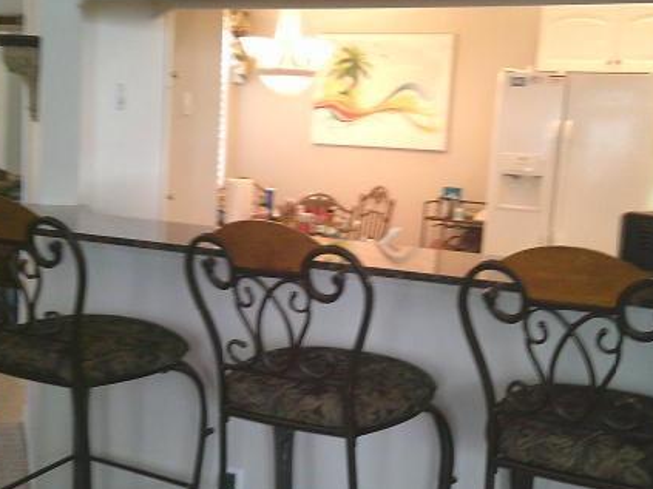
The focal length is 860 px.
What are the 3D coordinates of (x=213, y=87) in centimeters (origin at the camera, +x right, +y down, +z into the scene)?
(-54, -75, 417)

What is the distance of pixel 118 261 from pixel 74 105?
0.65 m

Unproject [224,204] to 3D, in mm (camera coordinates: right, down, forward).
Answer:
(-648, -254, 5514)

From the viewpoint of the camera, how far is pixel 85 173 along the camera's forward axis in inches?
117

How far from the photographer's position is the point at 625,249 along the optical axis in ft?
6.61

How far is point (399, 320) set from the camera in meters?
2.22

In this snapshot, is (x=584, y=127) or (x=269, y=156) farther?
(x=269, y=156)

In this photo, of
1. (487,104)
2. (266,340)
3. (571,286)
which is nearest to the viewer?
(571,286)

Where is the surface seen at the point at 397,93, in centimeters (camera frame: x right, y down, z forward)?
(47, -100, 577)

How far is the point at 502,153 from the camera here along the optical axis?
4.48 m

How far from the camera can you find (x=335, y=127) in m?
5.99

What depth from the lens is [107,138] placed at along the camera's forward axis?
305cm

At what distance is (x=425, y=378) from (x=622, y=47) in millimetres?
2985

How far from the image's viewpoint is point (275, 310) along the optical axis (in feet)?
7.75

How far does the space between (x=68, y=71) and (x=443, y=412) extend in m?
1.68

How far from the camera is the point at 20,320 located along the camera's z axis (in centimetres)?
390

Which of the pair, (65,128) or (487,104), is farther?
(487,104)

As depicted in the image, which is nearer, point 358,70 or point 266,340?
point 266,340

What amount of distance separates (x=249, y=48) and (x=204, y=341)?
8.96 ft

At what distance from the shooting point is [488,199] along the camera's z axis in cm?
460

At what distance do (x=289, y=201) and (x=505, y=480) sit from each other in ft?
13.2

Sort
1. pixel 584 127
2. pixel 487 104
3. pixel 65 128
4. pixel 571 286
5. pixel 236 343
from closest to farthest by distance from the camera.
pixel 571 286, pixel 236 343, pixel 65 128, pixel 584 127, pixel 487 104

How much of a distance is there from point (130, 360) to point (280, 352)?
0.39 metres
